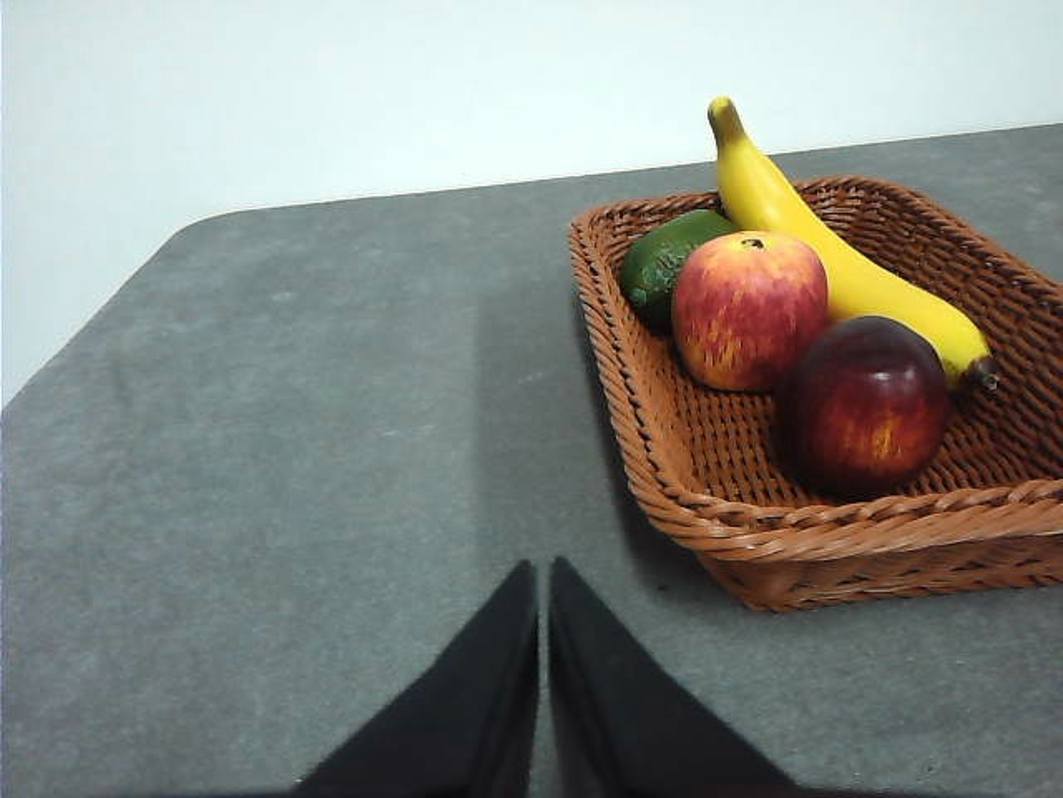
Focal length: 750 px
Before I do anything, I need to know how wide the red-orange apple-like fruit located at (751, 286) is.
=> About 6.6 cm
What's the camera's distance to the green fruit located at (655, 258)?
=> About 39.1 cm
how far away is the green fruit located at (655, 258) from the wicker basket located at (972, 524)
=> About 22.1 cm
